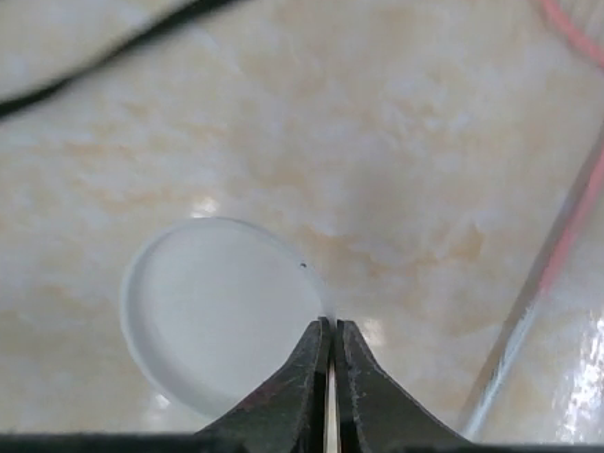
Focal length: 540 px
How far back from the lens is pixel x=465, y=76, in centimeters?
28.6 centimeters

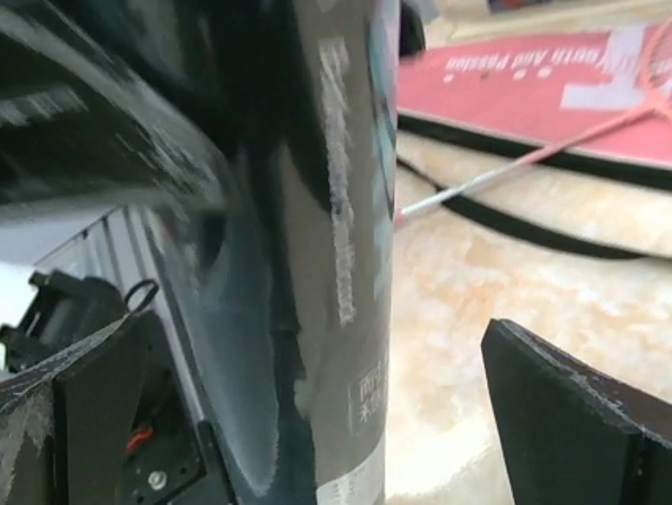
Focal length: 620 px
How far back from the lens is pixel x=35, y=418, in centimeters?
9.2 centimeters

